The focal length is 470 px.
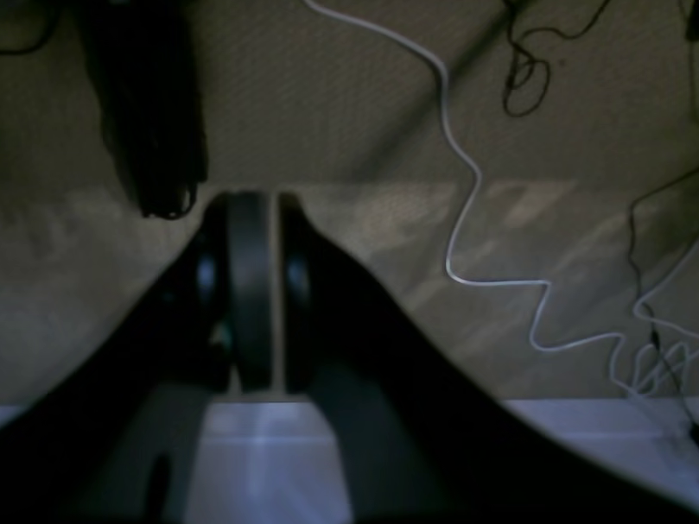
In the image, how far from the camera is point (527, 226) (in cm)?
57.5

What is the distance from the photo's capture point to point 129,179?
1.500ft

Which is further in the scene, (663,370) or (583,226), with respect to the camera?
(663,370)

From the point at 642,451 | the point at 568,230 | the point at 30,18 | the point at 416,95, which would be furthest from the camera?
the point at 642,451

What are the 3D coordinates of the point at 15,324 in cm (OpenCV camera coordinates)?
(-42.9, 8.1, 54.6)

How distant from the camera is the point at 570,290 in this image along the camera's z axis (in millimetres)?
656

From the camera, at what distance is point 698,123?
1.740 feet

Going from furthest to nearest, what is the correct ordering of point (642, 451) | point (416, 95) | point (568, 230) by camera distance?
point (642, 451) > point (568, 230) > point (416, 95)

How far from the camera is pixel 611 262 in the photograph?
636mm

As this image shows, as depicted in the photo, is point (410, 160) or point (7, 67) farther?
point (410, 160)

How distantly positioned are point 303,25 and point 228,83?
8.0 centimetres

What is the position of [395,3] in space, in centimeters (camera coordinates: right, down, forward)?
(3.6, -21.3, 40.2)

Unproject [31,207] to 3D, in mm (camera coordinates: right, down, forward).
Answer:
(-336, -58, 453)

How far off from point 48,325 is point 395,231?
0.453 metres

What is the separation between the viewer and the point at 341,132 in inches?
18.21

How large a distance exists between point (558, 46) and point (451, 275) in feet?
0.867

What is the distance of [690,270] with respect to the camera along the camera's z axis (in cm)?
65.3

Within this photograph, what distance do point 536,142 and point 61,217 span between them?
0.498 metres

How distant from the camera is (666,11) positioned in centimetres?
45.4

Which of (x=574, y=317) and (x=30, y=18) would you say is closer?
(x=30, y=18)

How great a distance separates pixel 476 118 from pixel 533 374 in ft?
1.449

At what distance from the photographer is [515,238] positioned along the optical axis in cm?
58.4

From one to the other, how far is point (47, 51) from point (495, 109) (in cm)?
41.0
